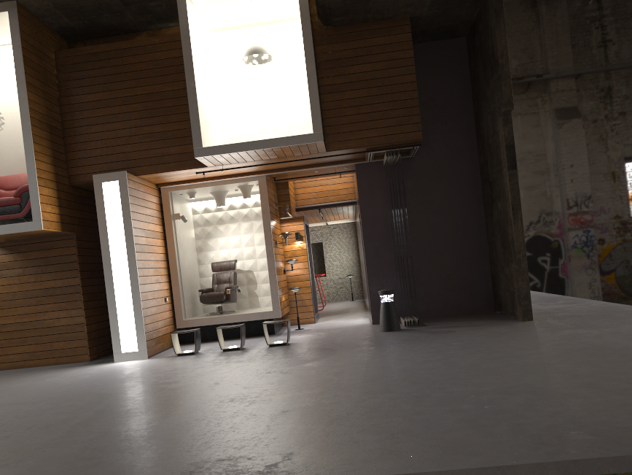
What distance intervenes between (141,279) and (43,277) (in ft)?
6.20

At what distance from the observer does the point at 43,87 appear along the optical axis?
10.6 metres

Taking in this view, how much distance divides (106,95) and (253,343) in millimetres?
4910

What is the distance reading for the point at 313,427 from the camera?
4662mm

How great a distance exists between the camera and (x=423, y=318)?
12013 millimetres

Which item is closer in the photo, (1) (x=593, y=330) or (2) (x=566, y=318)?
(1) (x=593, y=330)

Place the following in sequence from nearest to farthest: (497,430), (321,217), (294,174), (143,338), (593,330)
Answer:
(497,430), (593,330), (143,338), (294,174), (321,217)

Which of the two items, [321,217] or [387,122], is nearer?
[387,122]

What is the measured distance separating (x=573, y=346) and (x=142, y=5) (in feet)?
27.5

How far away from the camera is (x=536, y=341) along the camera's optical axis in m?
7.79

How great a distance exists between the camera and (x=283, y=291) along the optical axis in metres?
13.0

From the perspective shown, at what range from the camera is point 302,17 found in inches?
394

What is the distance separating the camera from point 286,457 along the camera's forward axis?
3.97m

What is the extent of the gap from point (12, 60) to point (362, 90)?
606cm

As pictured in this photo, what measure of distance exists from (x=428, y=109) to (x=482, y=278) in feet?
10.7

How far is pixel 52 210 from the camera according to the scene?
10.3 meters

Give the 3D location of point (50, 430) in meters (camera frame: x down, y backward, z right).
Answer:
(1.70, -5.53, -2.34)

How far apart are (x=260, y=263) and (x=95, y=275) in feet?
11.6

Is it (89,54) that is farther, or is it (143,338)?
(89,54)

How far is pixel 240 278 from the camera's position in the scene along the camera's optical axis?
13.8m

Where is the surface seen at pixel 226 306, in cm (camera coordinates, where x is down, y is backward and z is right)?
(147, -1377, -193)

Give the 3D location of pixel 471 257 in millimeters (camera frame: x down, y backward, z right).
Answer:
(369, -12013, 2881)

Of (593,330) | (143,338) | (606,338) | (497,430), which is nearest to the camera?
(497,430)
